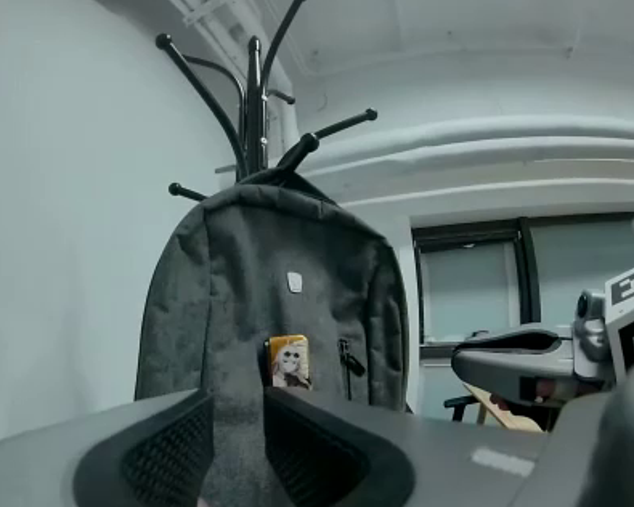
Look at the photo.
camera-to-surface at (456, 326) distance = 1793 mm
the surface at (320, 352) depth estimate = 253 mm
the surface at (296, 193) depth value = 268 mm
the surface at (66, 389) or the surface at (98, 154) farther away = the surface at (98, 154)
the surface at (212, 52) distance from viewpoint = 1338 mm
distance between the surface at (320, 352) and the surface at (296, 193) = 175 mm
